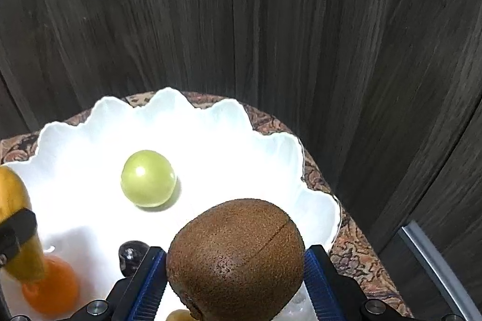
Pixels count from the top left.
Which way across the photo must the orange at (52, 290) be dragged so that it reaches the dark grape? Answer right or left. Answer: right
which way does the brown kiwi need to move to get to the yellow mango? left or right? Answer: left
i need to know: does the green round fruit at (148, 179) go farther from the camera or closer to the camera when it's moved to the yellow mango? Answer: closer
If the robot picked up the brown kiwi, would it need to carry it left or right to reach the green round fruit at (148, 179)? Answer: left
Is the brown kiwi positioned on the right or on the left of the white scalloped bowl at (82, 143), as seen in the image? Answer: right
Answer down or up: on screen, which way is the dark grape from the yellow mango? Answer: down
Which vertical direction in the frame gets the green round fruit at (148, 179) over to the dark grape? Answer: down
